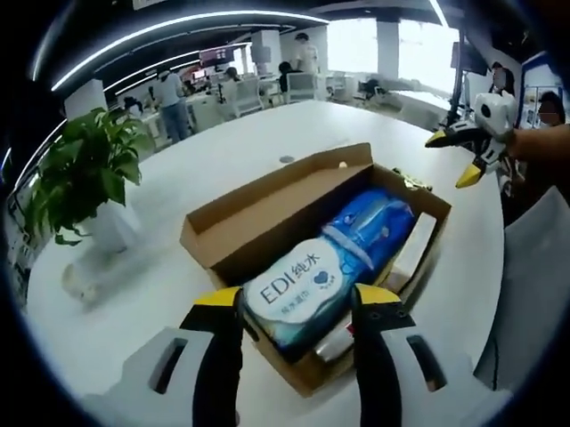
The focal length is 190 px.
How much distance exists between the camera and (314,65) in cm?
269.5

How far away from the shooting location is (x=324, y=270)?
0.19m

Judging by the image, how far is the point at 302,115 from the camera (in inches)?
32.93

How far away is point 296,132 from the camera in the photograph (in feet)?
2.12

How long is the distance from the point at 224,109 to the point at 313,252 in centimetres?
301.9

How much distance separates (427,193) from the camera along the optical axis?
0.23m

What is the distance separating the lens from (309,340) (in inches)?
6.28

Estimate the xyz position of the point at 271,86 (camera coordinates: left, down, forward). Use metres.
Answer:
(0.489, -2.679, 3.612)

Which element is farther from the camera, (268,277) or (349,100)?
(349,100)

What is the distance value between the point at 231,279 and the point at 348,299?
0.13 metres

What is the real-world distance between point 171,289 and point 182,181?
1.093ft

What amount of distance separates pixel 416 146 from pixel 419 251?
0.53 m

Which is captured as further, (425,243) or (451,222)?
(451,222)

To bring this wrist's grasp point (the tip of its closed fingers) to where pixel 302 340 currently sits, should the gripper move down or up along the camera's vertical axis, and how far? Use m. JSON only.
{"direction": "down", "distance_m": 0.083}

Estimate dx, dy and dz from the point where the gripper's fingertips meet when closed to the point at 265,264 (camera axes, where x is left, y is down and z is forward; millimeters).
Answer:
(30, 21, 96)

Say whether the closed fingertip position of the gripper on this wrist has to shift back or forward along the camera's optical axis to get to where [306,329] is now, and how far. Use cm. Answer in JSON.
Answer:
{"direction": "forward", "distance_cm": 3.0}

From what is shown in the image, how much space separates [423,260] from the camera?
0.18 metres

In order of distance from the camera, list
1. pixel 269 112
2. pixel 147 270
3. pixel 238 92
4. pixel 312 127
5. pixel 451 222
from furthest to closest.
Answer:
1. pixel 238 92
2. pixel 269 112
3. pixel 312 127
4. pixel 451 222
5. pixel 147 270

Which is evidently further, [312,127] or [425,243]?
[312,127]

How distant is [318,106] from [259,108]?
211.0cm

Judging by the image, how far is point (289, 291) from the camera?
176 mm

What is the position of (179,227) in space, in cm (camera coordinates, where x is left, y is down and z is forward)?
(23.6, 4.4, 34.1)

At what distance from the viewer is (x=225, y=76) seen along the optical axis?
2345mm

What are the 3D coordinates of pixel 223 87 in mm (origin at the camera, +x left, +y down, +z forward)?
(1062, -1825, 2352)

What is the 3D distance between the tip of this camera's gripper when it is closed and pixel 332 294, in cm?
7.2

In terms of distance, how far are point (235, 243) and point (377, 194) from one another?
222mm

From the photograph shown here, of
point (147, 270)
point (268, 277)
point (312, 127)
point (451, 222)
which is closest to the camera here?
point (268, 277)
